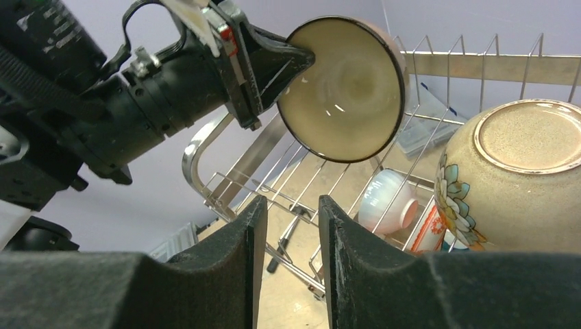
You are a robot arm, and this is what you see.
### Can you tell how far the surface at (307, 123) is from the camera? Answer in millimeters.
315 mm.

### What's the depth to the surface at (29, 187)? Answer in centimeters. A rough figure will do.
21 cm.

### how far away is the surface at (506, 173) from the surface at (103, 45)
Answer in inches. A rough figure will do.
26 in.

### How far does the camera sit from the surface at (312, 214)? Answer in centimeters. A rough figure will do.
70 cm.

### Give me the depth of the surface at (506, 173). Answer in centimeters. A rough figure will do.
16 cm.

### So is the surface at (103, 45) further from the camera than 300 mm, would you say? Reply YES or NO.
YES.

